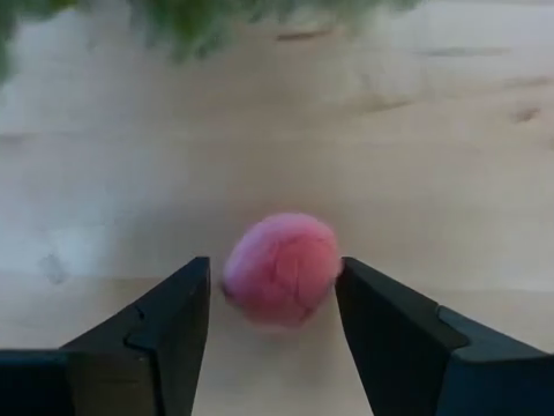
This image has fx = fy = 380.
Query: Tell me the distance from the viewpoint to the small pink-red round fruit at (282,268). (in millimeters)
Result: 103 millimeters
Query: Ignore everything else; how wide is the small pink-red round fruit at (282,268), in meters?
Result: 0.030 meters
